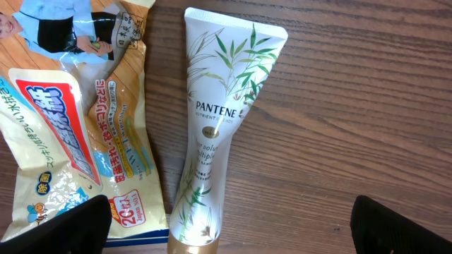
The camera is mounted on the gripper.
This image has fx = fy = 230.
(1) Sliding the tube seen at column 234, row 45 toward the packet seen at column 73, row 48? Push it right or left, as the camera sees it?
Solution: left
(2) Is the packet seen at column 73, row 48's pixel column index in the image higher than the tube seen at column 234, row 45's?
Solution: no
